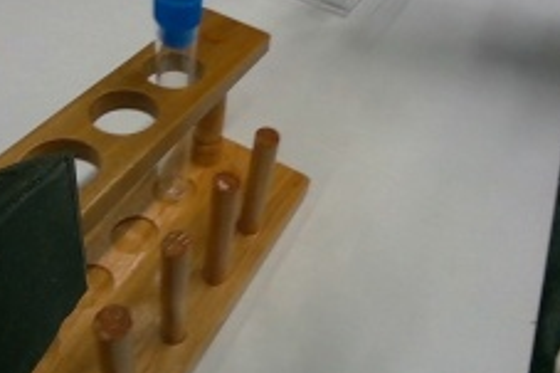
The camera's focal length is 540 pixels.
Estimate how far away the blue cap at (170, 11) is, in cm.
16.1
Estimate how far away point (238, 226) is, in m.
0.240
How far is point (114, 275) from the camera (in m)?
0.213
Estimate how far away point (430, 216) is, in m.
0.284
